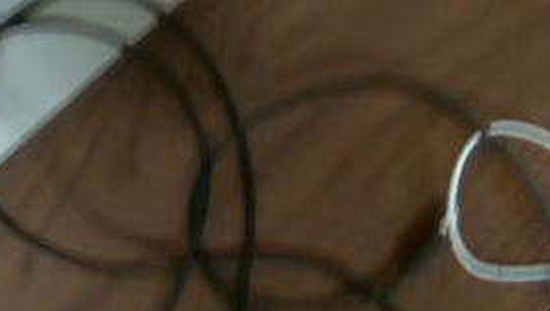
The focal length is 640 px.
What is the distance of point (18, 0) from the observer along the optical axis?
0.280 meters

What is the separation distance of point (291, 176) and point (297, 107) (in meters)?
0.039

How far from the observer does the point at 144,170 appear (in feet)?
1.116

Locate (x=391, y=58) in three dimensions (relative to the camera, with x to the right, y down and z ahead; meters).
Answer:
(0.063, -0.053, 0.350)

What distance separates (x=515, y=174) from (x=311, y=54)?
121 millimetres

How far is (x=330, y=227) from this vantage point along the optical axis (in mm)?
323

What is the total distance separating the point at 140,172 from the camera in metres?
0.340

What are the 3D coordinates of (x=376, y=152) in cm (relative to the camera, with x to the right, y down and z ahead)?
(5.1, -0.2, 33.3)

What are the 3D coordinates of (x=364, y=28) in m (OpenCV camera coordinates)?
(0.049, -0.071, 0.357)

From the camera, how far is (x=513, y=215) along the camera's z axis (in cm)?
31.7

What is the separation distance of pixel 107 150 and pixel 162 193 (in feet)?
0.135

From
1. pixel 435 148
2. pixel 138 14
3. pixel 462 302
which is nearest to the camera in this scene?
pixel 462 302

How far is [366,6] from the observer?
36.1 centimetres

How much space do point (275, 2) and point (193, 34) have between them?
0.051 meters

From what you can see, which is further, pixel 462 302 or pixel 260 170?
pixel 260 170

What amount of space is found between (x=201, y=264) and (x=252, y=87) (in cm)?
10.0

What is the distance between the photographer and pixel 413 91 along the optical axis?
342 mm

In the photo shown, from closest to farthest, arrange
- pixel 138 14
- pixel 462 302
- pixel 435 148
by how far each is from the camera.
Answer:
pixel 462 302, pixel 435 148, pixel 138 14

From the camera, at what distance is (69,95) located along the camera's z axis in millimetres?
355

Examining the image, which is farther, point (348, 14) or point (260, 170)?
point (348, 14)

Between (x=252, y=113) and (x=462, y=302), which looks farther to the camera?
(x=252, y=113)

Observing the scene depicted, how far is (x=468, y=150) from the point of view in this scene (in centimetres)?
32.9

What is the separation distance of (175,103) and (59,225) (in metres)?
0.090
